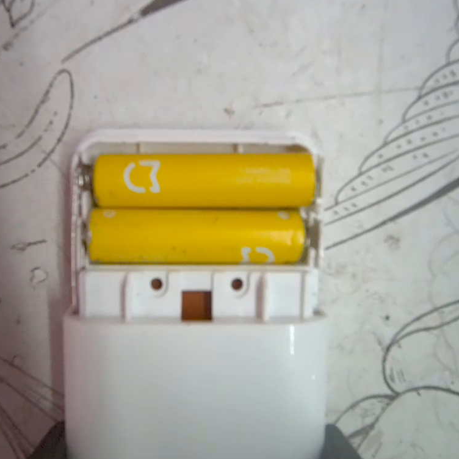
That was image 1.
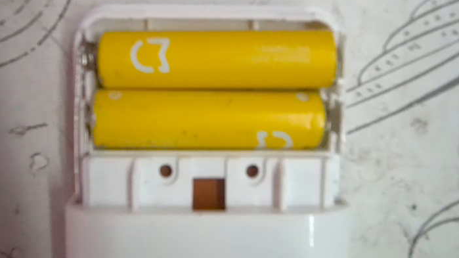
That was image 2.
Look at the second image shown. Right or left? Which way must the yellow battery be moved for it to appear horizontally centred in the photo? right
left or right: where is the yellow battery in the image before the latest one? left
